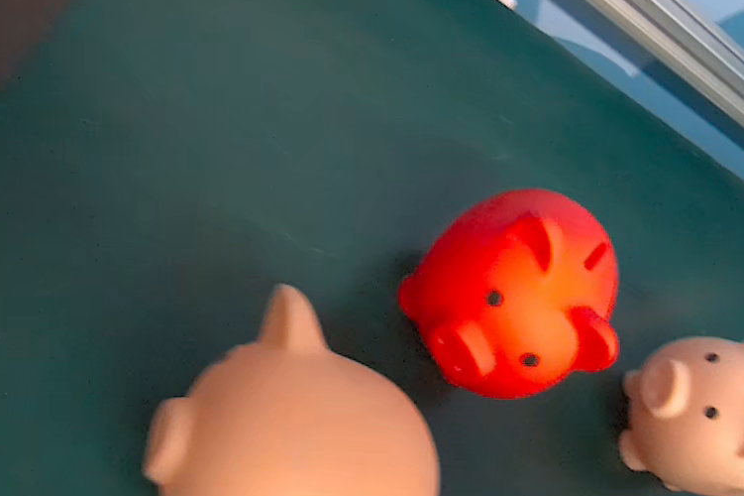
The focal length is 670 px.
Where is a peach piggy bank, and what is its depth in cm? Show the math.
Pixel: (294, 451)
Endpoints: (151, 430), (437, 484)
Size in the image = √((437 - 151)² + (484 - 430)²) = 291 px
True size ≈ 11.4 cm
Distance from the camera = focal length · true size / size in the image = 670 · 11.4 / 291 = 26.2 cm
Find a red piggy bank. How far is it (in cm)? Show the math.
Pixel: (505, 299)
Endpoints: (418, 328), (615, 259)
Size in the image = √((615 - 418)² + (328 - 259)²) = 209 px
True size ≈ 10.9 cm
Distance from the camera = focal length · true size / size in the image = 670 · 10.9 / 209 = 34.9 cm
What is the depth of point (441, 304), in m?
0.35
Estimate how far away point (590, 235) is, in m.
0.35
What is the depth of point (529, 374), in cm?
35.4
